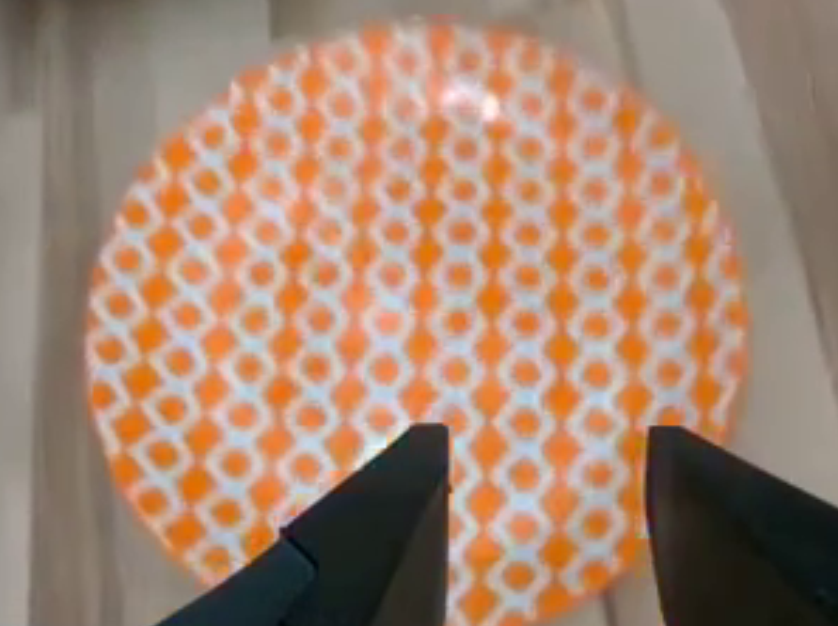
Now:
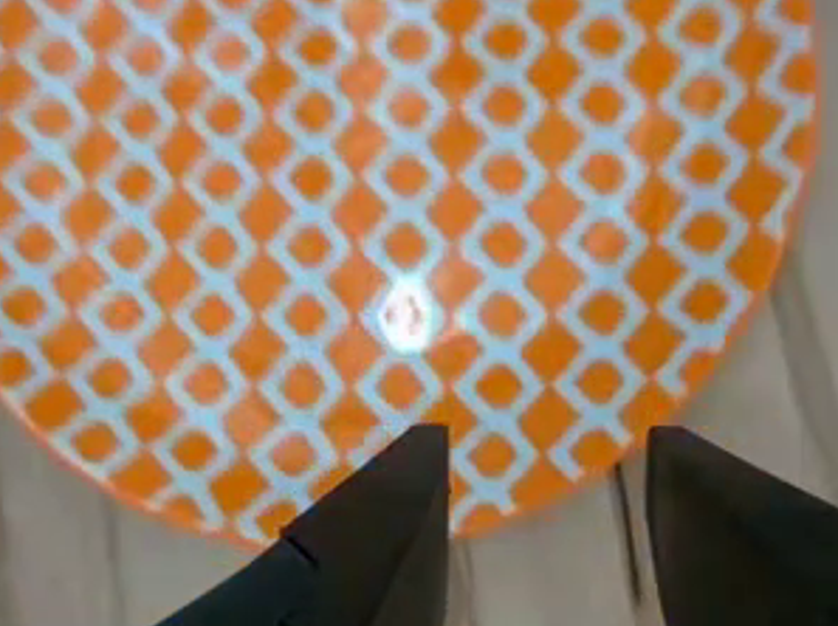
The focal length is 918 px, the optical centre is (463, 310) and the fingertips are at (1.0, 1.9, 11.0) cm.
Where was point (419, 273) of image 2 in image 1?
[463, 442]
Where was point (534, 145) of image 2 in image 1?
[548, 352]
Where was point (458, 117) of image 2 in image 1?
[493, 330]
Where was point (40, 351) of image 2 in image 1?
[176, 489]
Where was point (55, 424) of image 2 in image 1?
[187, 545]
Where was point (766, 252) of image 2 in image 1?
[712, 433]
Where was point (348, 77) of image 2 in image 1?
[413, 297]
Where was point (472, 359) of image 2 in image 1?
[502, 506]
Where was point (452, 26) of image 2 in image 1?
[490, 266]
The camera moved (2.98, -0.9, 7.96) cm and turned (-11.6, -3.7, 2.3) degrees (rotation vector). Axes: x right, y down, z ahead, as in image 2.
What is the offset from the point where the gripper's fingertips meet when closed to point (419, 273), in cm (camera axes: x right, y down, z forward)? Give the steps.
In image 1: (463, 442)
Lens distortion: small
Corrected for the turn = (463, 442) rotated by (11.6, 3.7, -2.3) degrees = (524, 254)
Disparity in x = 524 - 419 = 105 px
Pixels from centre = 524 - 463 = 61 px
Depth = (focal length · move right - pixels from centre · move ahead) / disparity = (918 · 2.98 - 61 · 7.96) / 105 = (2735.64 - 485.56) / 105 = 2250.08 / 105 = 21.4 cm
Right of the camera = (x - centre x) · depth / focal length = (419 - 463) · 21.4 / 918 = -1.0 cm
Down from the camera = (y - centre y) · depth / focal length = (273 - 310) · 21.4 / 918 = -0.9 cm
From the fingertips = (right, down, depth) - fingertips = (-1.0, -0.9, 21.4) - (1.0, 1.9, 11.0) = (-2.0, -2.8, 10.4) cm
Between the fingers? no
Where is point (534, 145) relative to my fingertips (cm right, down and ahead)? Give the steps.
In image 1: (548, 352)
Lens distortion: small
Corrected for the turn = (548, 352) rotated by (11.6, 3.7, -2.3) degrees = (608, 160)
Disparity in x = 608 - 534 = 74 px
Pixels from centre = 608 - 463 = 145 px
Depth = (focal length · move right - pixels from centre · move ahead) / disparity = (918 · 2.98 - 145 · 7.96) / 74 = (2735.64 - 1154.2) / 74 = 1581.44 / 74 = 21.4 cm
Right of the camera = (x - centre x) · depth / focal length = (534 - 463) · 21.4 / 918 = 1.7 cm
Down from the camera = (y - centre y) · depth / focal length = (145 - 310) · 21.4 / 918 = -3.8 cm
From the fingertips = (right, down, depth) - fingertips = (1.7, -3.8, 21.4) - (1.0, 1.9, 11.0) = (0.7, -5.7, 10.4) cm
Between the fingers? no
